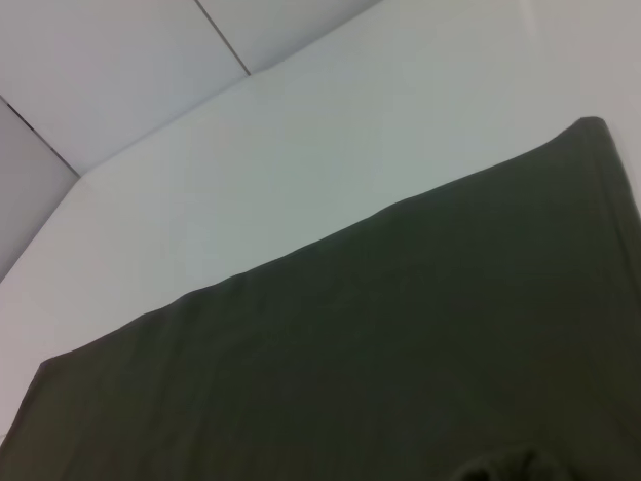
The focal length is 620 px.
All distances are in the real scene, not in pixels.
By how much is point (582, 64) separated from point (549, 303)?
21.9 cm

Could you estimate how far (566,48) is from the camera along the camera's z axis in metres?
0.464

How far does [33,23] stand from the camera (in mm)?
937

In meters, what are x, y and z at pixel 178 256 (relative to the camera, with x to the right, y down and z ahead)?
(-0.140, 0.016, 0.613)

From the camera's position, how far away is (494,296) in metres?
0.319

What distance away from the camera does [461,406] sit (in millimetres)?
281

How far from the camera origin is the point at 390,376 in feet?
1.056

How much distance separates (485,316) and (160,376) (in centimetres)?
26.0

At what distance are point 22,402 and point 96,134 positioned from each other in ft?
1.934

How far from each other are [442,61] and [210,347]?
13.15 inches

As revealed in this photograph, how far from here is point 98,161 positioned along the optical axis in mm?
1103

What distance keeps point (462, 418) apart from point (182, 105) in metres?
0.824

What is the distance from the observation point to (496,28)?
1.834 ft

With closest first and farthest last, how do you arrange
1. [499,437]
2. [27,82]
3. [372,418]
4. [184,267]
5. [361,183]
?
[499,437], [372,418], [361,183], [184,267], [27,82]

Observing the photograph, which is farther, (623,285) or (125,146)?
(125,146)

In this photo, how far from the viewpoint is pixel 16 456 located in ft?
1.674

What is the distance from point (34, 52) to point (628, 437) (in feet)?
3.258

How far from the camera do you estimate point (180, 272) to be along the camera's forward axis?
583mm

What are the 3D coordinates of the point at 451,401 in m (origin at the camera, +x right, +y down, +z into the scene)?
(0.060, 0.074, 0.287)

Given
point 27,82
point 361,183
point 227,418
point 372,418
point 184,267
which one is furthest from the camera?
point 27,82

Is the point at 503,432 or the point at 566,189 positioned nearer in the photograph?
the point at 503,432

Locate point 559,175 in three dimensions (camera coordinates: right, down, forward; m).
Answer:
(0.137, -0.037, 0.360)

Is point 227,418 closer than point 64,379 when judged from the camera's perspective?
Yes
